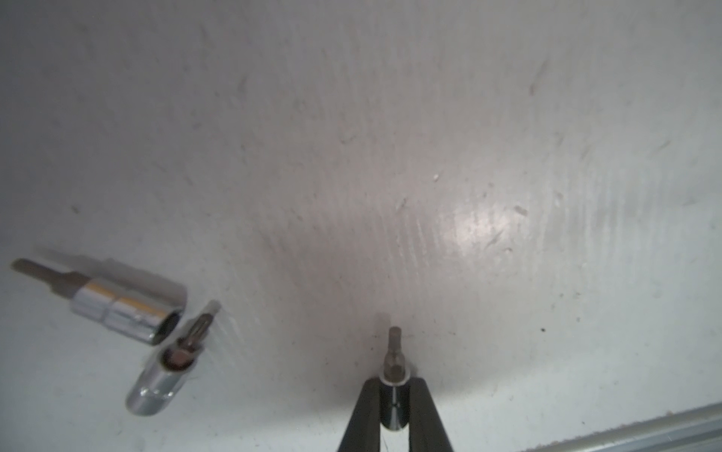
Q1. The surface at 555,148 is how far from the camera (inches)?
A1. 2.7 inches

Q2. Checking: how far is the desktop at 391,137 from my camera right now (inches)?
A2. 2.6 inches

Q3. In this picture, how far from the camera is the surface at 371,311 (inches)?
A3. 3.3 inches

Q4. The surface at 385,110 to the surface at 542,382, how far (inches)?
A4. 4.4 inches

